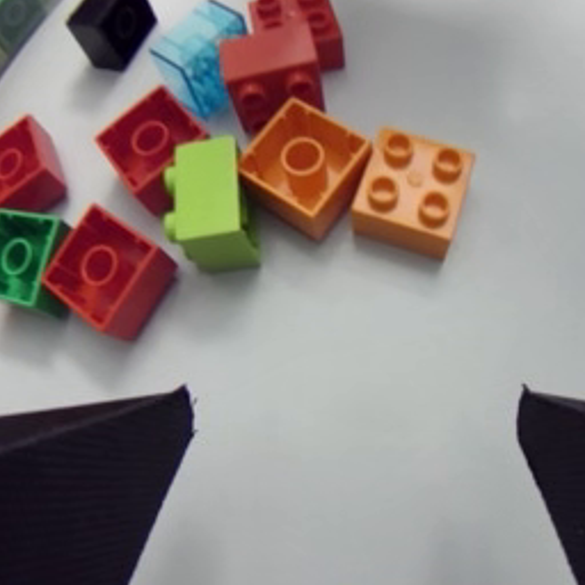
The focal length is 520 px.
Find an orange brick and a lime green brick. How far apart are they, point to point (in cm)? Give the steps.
Orange brick: at (417, 174), depth ≈ 15.7 cm
Lime green brick: at (209, 218), depth ≈ 14.1 cm
Gap in the image plane ≈ 6.2 cm
Depth gap = 15.7 - 14.1 = 1.6 cm
Distance = sqrt(gap in the image plane^2 + depth gap^2) = sqrt(6.2^2 + 1.6^2) = 6.4 cm
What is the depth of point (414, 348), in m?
0.160
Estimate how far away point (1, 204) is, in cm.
15.8
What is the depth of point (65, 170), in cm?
18.5
